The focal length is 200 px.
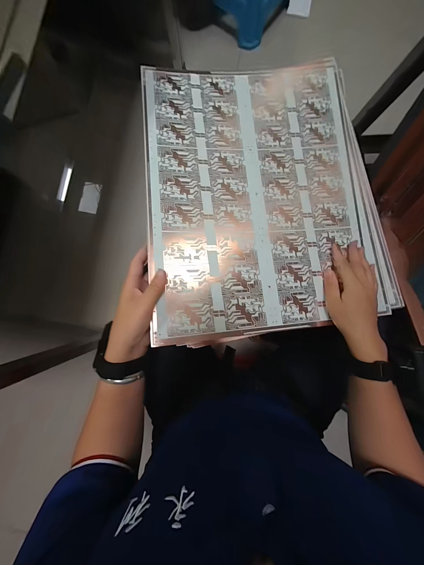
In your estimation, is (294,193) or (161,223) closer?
(161,223)

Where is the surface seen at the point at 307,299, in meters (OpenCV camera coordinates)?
(0.161, 0.028, 0.340)

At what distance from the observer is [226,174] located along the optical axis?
1.171 feet

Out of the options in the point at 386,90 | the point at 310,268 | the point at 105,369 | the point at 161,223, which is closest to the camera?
the point at 105,369

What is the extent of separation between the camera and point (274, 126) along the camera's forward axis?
379 mm

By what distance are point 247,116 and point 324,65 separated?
0.187 m

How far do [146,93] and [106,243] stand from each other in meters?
0.747

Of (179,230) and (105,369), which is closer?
(105,369)

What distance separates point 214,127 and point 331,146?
22.2 cm

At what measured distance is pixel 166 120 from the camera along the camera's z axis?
35.7 cm

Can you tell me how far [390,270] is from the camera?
14.20 inches

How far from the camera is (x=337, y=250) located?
354 mm

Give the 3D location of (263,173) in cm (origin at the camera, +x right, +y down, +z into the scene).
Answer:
(9.3, -19.8, 36.7)

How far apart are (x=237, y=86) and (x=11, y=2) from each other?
33.3 centimetres

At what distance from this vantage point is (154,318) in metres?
0.279

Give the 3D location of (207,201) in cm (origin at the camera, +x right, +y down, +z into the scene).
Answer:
(-0.8, -13.7, 34.1)

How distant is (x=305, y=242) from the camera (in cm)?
35.6

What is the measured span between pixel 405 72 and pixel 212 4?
36.99 inches

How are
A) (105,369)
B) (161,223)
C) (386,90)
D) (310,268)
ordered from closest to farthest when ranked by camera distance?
(105,369)
(161,223)
(310,268)
(386,90)

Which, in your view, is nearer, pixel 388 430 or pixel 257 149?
pixel 388 430

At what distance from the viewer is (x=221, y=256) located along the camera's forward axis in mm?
326

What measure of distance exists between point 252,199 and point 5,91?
381 mm

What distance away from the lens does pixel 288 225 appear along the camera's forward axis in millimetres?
356
